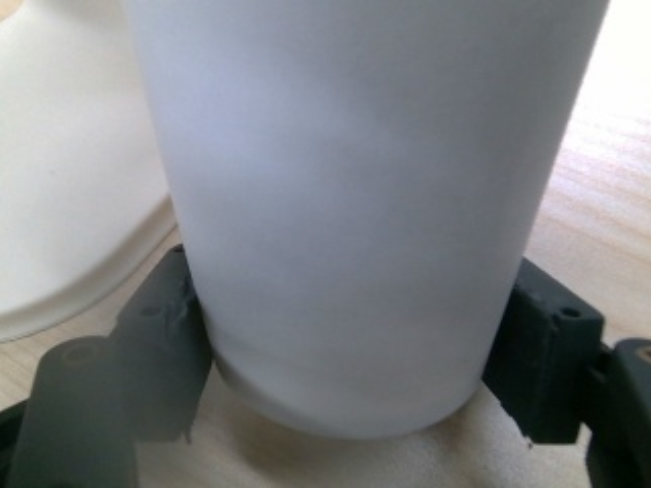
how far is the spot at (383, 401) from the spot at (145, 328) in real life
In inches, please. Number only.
1.6

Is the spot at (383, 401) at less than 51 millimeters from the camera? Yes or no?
no

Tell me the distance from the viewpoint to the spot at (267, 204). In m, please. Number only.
0.050

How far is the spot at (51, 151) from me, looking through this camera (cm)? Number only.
12.2

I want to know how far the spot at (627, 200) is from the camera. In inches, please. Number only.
5.3

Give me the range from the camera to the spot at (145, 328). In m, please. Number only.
0.068

